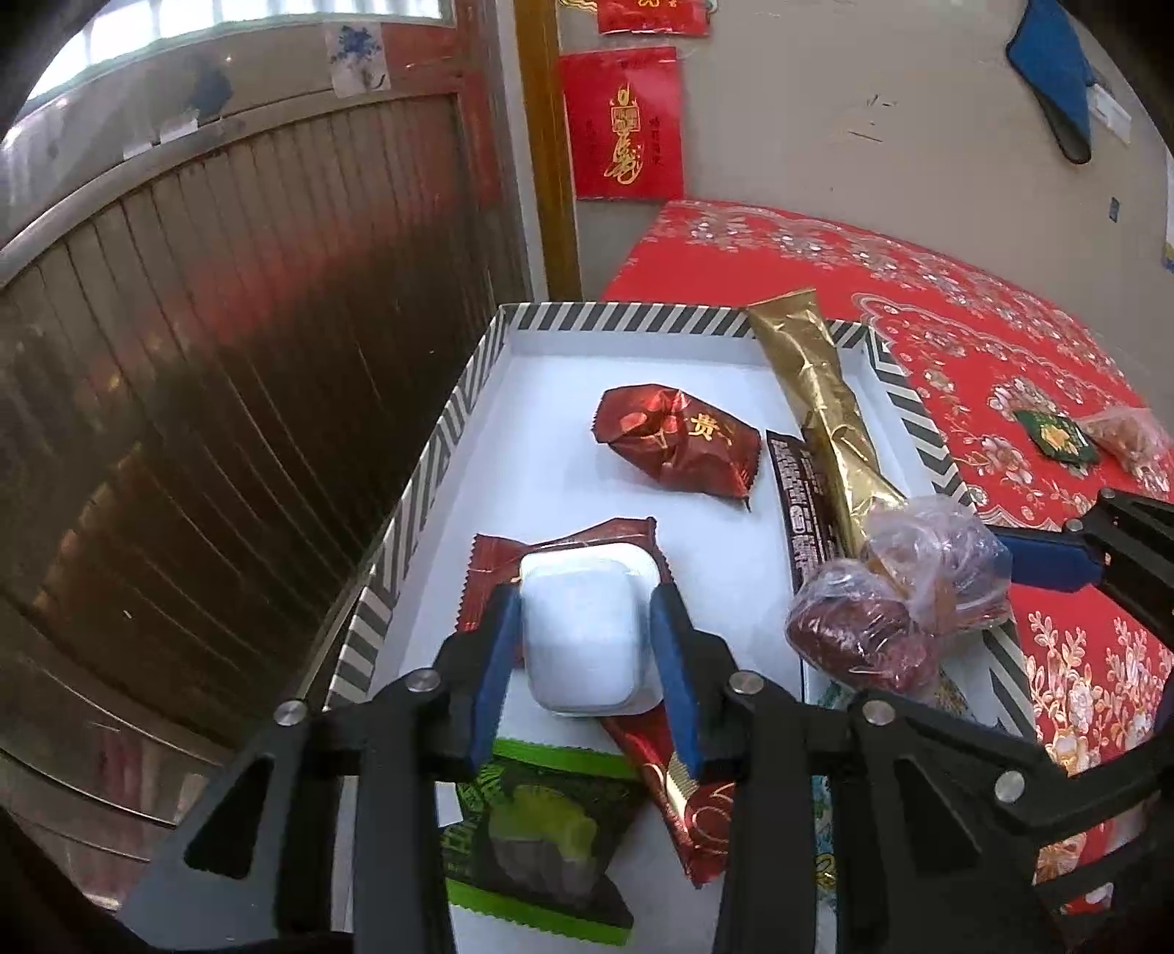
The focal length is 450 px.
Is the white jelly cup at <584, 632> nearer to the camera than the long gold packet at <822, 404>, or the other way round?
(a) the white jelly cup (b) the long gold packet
a
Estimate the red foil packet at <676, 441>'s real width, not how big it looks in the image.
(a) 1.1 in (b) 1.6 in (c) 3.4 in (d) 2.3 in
b
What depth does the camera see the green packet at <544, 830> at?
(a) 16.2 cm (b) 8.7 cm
b
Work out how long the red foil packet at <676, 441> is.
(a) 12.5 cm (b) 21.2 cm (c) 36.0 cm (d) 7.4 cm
d
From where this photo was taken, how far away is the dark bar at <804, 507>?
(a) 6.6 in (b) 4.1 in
a
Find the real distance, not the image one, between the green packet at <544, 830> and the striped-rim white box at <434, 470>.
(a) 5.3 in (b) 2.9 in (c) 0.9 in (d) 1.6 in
a
